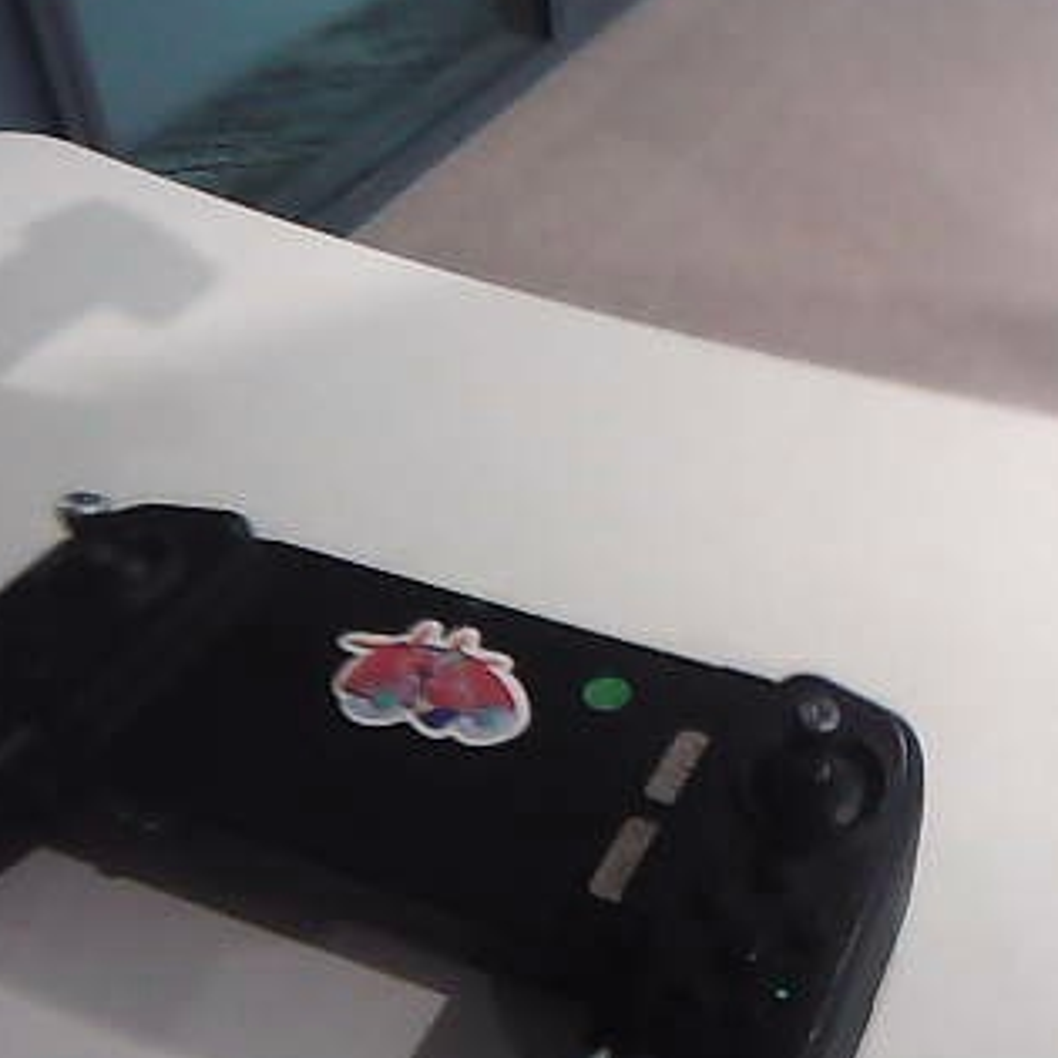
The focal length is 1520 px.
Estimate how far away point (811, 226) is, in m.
1.945
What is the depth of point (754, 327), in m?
1.761
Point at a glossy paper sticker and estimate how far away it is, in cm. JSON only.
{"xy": [434, 676], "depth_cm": 33.5}
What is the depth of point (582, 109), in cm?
222.4
